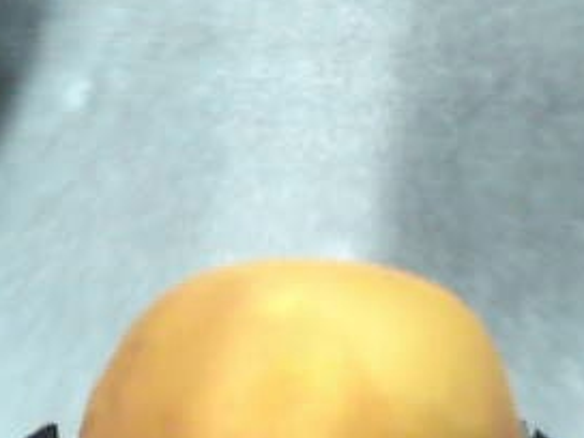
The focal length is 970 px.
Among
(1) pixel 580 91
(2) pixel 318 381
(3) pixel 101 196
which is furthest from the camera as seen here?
(3) pixel 101 196

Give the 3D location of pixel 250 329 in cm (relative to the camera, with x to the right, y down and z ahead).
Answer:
(-0.4, 1.2, 10.2)

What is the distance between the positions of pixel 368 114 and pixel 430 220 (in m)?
0.031

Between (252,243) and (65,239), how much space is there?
0.053 metres

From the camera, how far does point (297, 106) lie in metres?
0.254

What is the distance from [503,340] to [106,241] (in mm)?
109

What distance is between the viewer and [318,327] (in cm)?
10.2

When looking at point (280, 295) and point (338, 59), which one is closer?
point (280, 295)

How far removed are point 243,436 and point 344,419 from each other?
0.033ft

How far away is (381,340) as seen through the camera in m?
0.102

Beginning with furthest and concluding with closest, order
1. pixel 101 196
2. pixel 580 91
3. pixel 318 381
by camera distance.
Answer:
pixel 101 196 > pixel 580 91 > pixel 318 381

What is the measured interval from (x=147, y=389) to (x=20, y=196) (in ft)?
0.588

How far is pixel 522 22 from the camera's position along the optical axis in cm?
24.2

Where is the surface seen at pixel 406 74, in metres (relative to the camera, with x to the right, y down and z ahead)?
(0.029, -0.037, 0.248)

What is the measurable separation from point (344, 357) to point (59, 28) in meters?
0.193

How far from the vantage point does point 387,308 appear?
10.7 centimetres

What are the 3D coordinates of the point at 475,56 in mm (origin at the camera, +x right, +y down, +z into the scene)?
(46, -40, 245)

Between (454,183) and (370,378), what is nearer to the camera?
(370,378)

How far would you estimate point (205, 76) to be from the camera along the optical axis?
25.9 cm

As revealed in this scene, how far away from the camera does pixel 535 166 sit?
241 millimetres

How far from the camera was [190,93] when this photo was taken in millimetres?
259

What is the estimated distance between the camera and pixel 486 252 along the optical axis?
243 millimetres

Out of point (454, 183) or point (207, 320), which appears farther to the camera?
point (454, 183)
